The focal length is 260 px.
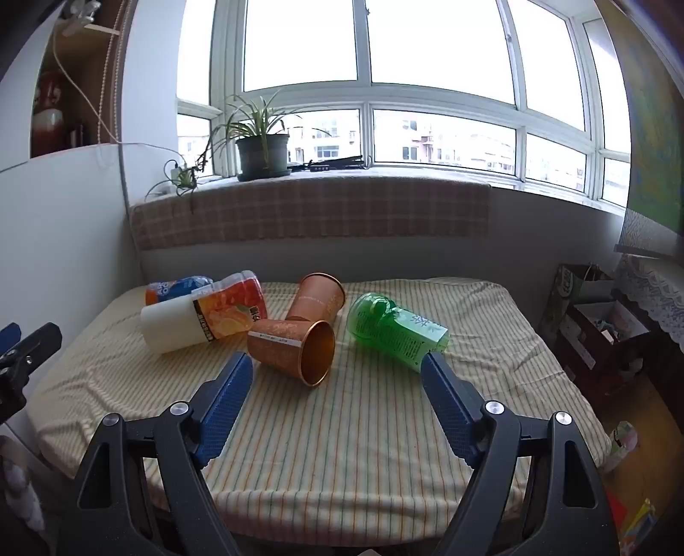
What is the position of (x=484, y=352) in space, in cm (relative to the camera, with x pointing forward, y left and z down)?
(29.6, -19.1, 8.8)

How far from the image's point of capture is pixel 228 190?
52.8cm

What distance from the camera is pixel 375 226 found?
55.2 centimetres

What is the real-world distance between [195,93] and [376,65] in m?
0.872

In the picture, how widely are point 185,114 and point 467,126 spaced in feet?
4.412

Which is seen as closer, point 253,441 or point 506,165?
point 253,441

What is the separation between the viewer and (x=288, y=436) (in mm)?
217

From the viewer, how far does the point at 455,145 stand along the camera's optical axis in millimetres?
1127

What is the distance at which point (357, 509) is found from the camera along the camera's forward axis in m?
0.148

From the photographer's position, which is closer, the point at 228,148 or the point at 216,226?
the point at 216,226

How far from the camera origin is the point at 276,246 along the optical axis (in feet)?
1.902

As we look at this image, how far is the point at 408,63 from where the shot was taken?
0.937 metres

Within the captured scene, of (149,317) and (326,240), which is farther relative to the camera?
(326,240)

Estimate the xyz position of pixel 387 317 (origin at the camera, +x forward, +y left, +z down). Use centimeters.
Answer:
(29.4, -5.7, 3.7)

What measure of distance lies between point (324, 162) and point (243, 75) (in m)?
0.773

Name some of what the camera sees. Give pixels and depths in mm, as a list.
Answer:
- white cup (171,325): 297 mm
- striped cloth (363,449): 203 mm
- potted plant (263,149): 572 mm
- green bottle (397,333): 279 mm
- orange bottle (231,312): 322 mm

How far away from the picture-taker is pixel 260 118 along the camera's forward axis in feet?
1.782

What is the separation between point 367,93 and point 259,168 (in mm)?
808
